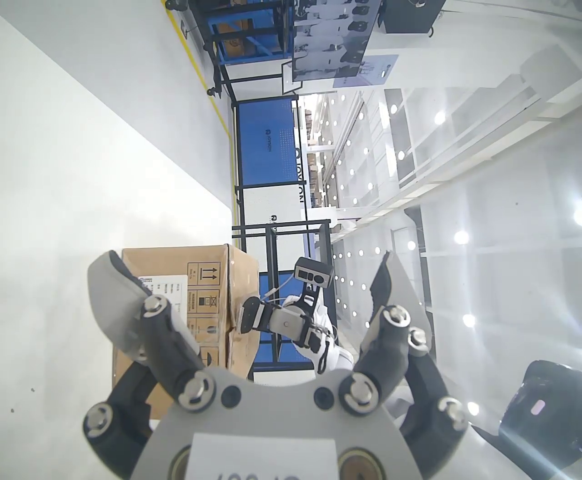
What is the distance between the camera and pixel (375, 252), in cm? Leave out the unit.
630.7
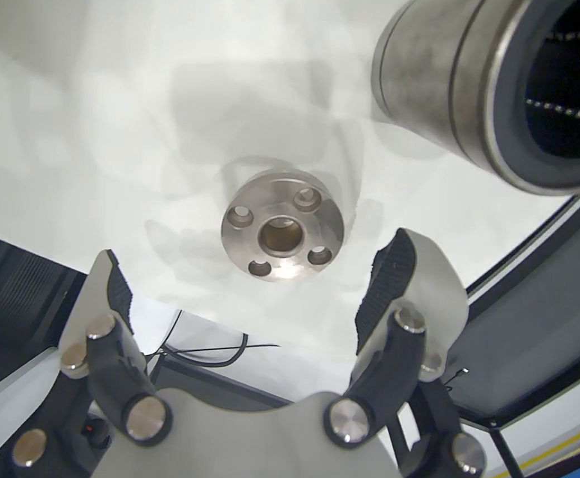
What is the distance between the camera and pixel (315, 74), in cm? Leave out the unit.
10.6
